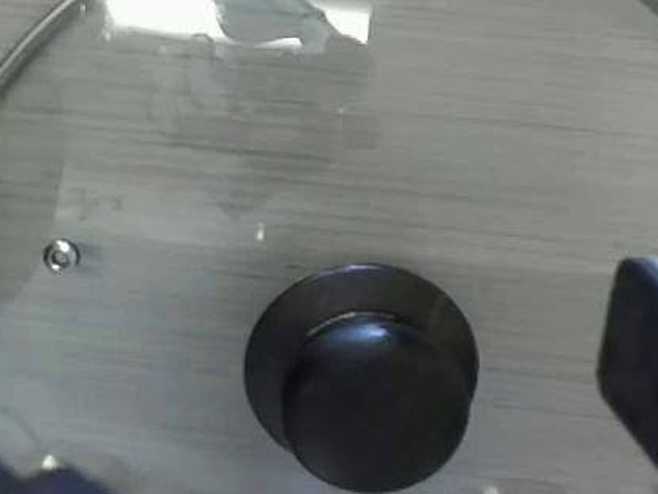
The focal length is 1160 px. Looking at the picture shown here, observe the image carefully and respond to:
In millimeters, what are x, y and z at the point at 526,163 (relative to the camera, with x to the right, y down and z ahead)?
(53, -24, 339)

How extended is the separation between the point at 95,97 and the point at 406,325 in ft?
0.341

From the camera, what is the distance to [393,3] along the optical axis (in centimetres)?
31.7

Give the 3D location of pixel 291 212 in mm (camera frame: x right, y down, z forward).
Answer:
(-11, -10, 336)

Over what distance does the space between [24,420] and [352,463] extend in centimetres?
11.2

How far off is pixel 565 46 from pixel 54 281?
0.156m

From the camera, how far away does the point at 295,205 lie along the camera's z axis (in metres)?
0.336

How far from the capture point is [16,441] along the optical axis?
1.160ft

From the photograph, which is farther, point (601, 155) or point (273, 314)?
point (601, 155)

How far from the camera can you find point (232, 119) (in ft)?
1.061

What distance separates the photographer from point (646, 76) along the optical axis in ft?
1.095

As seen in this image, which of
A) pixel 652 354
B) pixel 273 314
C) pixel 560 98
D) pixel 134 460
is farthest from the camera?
pixel 134 460

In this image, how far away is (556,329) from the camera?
35.9 cm

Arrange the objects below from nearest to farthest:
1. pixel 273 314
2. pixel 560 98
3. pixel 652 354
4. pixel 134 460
pixel 652 354 → pixel 273 314 → pixel 560 98 → pixel 134 460

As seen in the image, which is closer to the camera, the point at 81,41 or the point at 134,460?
the point at 81,41

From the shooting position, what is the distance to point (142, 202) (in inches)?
12.97

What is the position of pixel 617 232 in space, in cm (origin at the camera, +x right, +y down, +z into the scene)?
(7.8, -0.5, 35.0)

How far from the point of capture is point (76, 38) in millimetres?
309

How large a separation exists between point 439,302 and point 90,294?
101mm

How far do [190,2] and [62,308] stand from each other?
9.9 centimetres

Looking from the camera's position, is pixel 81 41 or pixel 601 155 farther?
pixel 601 155

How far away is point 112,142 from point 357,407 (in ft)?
0.327

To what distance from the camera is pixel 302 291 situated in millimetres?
309
